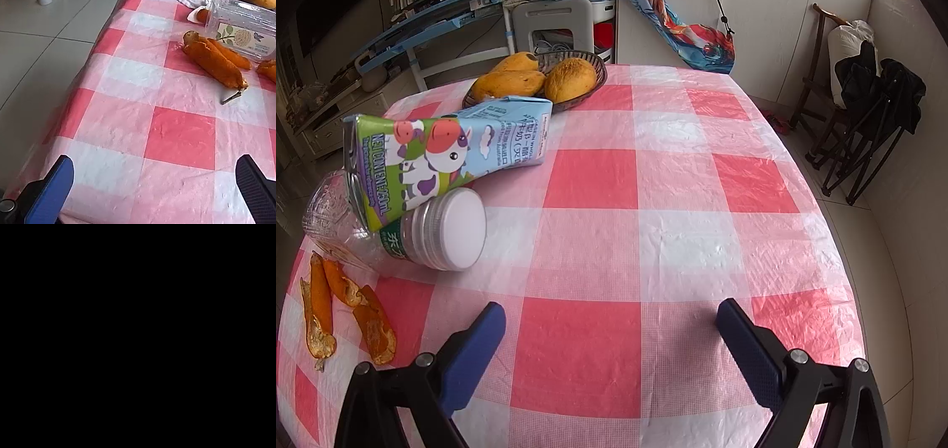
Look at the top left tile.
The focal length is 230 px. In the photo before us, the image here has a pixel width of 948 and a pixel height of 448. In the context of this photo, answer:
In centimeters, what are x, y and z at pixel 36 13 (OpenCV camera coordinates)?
(-56.9, -52.8, 112.2)

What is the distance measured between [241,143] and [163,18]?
204 millimetres

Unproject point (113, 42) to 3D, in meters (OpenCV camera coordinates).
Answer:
(-0.028, -0.080, 0.262)

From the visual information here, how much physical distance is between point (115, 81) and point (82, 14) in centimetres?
105.0

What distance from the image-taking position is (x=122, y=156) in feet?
0.570

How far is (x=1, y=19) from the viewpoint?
1086 mm

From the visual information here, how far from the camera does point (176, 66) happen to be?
0.243 m

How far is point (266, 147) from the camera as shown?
184 millimetres

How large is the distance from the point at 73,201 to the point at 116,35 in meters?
0.196

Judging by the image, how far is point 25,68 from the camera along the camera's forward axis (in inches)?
33.49

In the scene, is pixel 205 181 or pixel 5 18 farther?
pixel 5 18

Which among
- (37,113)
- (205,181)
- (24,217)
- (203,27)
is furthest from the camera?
(37,113)

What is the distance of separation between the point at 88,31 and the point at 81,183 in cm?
98.3

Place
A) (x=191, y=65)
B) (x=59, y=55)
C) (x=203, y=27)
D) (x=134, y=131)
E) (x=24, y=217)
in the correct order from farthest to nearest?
(x=59, y=55)
(x=203, y=27)
(x=191, y=65)
(x=134, y=131)
(x=24, y=217)

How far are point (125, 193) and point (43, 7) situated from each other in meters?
1.305

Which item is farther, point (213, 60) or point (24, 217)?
point (213, 60)

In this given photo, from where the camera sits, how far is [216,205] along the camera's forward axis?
15.2cm

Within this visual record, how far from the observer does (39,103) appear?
74.8 cm

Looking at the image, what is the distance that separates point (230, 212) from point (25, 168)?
0.531 ft

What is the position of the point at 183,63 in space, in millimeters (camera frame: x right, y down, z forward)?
(49, -52, 248)

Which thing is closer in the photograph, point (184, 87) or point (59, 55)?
point (184, 87)

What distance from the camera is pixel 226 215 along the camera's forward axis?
14.6 centimetres

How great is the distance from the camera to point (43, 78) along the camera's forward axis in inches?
32.35
